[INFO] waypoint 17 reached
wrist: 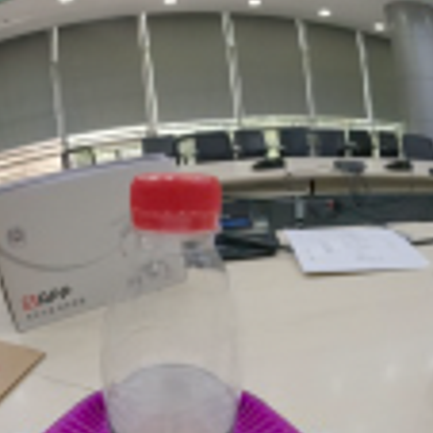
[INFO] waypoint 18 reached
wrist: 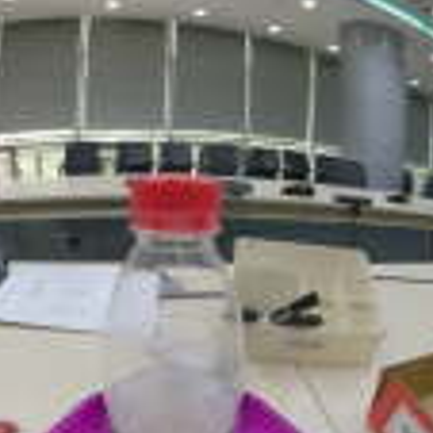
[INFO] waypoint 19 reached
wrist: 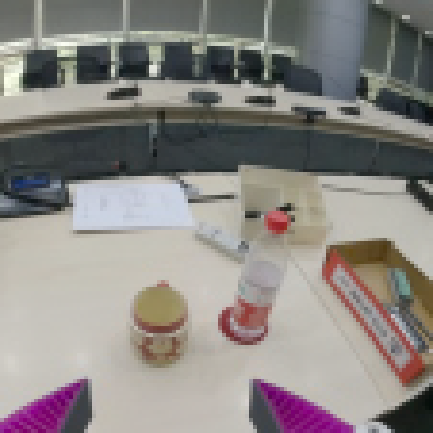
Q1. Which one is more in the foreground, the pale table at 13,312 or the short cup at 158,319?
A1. the short cup

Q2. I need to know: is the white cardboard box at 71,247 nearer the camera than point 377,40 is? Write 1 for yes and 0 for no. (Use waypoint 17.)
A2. 1

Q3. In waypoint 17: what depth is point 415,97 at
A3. approximately 3.83 m

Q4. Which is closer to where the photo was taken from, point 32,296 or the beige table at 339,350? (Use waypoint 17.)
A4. the beige table at 339,350

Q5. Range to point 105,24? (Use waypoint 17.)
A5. approximately 4.37 m

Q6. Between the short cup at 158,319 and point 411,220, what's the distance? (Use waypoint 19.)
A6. approximately 1.01 m

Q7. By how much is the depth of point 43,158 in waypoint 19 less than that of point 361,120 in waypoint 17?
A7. 3.69 m

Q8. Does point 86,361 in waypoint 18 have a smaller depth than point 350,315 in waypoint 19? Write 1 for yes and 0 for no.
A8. 1

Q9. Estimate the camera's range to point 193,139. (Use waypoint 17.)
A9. approximately 4.84 m

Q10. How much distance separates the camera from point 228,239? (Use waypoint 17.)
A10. approximately 0.69 m

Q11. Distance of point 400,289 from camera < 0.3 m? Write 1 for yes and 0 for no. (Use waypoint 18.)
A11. 0

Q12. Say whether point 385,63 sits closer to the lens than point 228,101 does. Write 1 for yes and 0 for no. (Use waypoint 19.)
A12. 0

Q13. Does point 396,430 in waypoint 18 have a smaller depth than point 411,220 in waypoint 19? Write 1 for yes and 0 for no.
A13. 1

